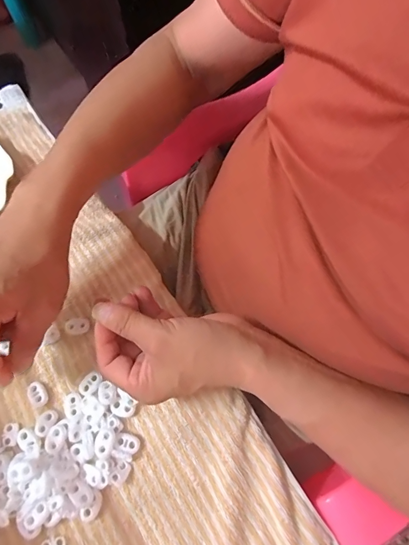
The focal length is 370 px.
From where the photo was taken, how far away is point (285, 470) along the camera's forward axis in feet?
0.992

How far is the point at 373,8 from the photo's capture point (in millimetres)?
215

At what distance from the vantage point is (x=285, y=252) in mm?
294

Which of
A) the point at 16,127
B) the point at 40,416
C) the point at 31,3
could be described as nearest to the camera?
the point at 40,416

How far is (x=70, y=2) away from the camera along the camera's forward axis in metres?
1.211

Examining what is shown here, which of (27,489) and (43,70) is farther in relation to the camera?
(43,70)

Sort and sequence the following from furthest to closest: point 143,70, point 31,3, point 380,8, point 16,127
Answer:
1. point 31,3
2. point 16,127
3. point 143,70
4. point 380,8

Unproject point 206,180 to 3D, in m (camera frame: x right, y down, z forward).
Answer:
(0.003, -0.116, 0.461)

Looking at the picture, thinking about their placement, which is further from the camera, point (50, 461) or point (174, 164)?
point (174, 164)

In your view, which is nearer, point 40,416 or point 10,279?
point 10,279

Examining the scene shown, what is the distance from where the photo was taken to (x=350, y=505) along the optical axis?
0.293 metres

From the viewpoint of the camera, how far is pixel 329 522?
29.1 centimetres

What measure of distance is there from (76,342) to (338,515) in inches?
10.42

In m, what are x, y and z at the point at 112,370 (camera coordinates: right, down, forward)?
(-0.072, 0.078, 0.288)

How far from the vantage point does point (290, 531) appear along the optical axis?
0.282 metres

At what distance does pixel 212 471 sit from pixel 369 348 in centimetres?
16.0

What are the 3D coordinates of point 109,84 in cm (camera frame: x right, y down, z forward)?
(-9.0, -17.7, 34.4)

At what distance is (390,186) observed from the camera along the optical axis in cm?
23.3

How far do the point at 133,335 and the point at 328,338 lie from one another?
0.497 ft

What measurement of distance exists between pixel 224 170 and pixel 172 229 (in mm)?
97

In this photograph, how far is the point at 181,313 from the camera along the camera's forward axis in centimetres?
34.3

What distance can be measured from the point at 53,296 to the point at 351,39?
266 millimetres

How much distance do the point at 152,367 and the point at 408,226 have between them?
0.657 ft
